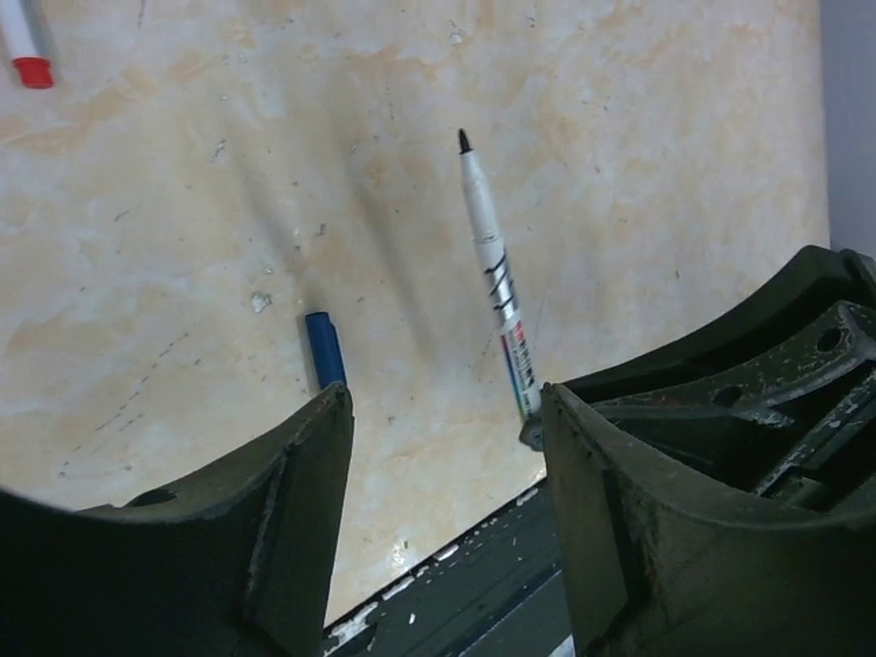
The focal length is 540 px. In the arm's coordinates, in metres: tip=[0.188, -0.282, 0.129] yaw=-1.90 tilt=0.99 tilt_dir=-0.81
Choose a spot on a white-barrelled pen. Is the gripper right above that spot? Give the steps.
White-barrelled pen: pixel (490, 252)
Going straight down, the gripper lands at: (304, 364)
Offset right in the picture ≈ 0.028 m
Offset up in the picture ≈ 0.044 m
Picture right, in the arm's axes = (cos(yaw), sin(yaw)) = (cos(-1.90), sin(-1.90)) = (-0.323, -0.946)
Picture up, in the arm's axes = (-sin(yaw), cos(yaw)) = (0.946, -0.323)
Move = offset right × picture right + offset up × picture up = 0.028 × (-0.323, -0.946) + 0.044 × (0.946, -0.323) = (0.033, -0.041) m
New position = tip + move = (0.188, -0.282) + (0.033, -0.041) = (0.221, -0.323) m
Distance to move = √(0.033² + (-0.041)²) = 0.053 m
Lined up (within 0.02 m)? 0.053 ≥ 0.02, so no
